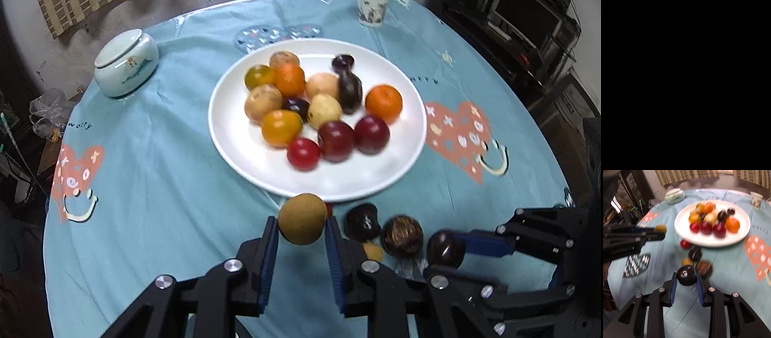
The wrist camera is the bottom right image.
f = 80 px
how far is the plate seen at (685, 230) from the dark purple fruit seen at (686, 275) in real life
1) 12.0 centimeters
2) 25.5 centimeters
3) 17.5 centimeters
3
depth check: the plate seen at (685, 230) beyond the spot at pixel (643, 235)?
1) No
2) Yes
2
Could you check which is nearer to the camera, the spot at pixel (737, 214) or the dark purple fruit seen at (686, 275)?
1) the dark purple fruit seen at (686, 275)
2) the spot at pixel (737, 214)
1
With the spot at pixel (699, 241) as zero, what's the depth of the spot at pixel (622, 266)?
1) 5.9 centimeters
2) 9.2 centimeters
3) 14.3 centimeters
2
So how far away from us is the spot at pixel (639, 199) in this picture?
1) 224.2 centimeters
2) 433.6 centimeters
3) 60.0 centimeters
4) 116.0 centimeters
4
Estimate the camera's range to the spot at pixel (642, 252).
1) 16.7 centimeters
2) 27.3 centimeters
2
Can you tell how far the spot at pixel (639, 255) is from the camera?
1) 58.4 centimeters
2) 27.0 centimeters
2
